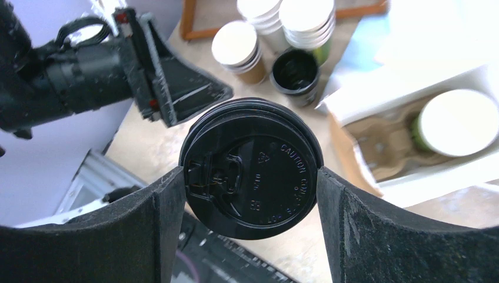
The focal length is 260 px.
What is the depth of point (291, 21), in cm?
42.8
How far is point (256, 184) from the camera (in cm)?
14.9
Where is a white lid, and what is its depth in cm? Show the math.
Position in the image: (456, 121)
Endpoints: (456, 89), (456, 157)
Size in the image = 157 - 89 = 68 px
Actual size ≈ 9.0 cm
Depth = focal length · actual size / size in the image = 260 · 9.0 / 68 = 34.4 cm
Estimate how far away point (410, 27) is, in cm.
49.2
